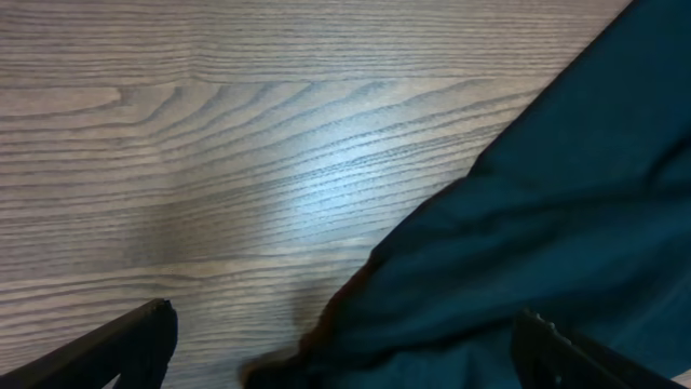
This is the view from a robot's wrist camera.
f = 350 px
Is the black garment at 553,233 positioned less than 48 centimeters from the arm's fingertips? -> yes
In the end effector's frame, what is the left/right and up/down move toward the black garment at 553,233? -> right: 16.1 centimeters, down: 7.4 centimeters
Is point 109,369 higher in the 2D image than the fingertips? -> no
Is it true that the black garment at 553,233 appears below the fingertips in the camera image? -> no
